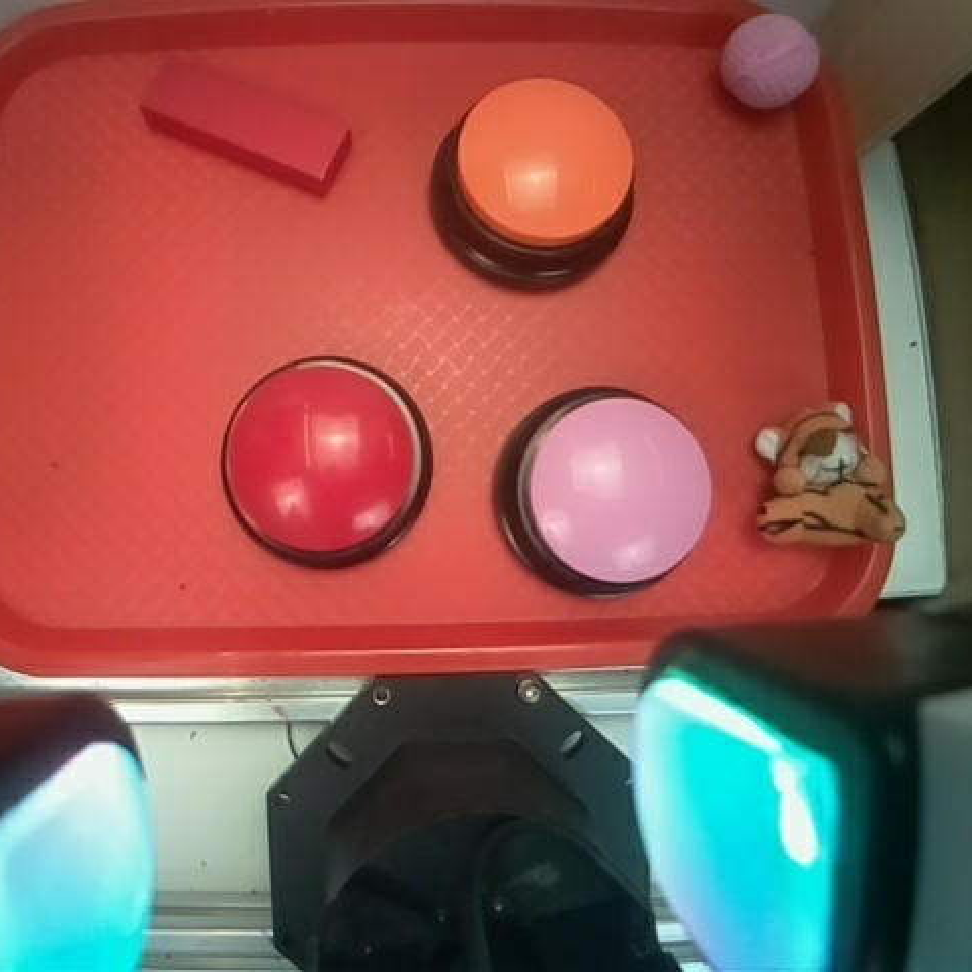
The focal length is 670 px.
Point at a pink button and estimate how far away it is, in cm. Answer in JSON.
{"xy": [610, 491], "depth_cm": 25.3}
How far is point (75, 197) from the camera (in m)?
0.289
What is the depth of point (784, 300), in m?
0.296
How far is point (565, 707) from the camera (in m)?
0.268
